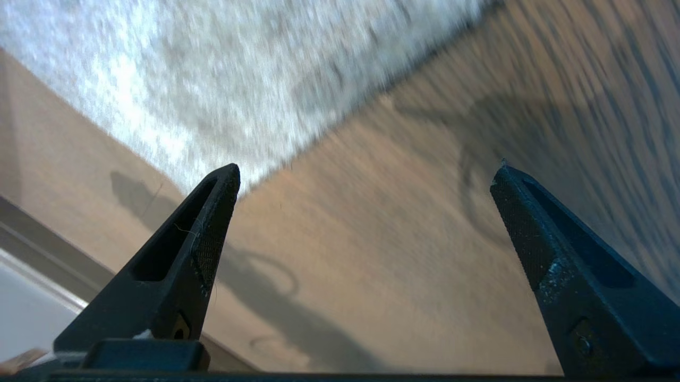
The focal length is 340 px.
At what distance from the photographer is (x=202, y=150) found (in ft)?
0.74

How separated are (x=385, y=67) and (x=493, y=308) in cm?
17.7

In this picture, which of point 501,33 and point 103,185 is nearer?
point 501,33

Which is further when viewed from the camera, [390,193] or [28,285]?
[28,285]

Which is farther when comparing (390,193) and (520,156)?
(390,193)

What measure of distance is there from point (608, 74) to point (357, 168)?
0.11 metres

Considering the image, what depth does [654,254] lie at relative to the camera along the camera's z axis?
0.490 ft

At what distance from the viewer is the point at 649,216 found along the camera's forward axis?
138mm

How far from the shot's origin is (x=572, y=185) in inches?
5.61

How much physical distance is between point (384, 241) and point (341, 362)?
286 mm

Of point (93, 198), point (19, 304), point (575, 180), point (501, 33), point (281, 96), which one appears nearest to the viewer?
point (501, 33)

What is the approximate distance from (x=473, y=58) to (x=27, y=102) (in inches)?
13.85

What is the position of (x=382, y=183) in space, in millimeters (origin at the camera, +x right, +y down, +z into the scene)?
(23, -6, 188)

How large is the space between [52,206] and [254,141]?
437mm

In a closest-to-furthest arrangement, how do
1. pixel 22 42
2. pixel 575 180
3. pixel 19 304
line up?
1. pixel 575 180
2. pixel 22 42
3. pixel 19 304

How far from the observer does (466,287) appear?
0.729 feet

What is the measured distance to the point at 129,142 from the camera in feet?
0.85

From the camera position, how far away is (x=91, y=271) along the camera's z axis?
54.2cm

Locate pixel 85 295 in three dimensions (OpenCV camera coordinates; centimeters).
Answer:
(-39.7, 15.7, 53.1)

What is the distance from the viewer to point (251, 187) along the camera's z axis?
0.24m

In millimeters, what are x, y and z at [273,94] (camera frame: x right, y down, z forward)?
(-32, -48, 163)

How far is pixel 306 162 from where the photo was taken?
0.657ft

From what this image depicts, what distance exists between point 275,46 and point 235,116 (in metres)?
0.06
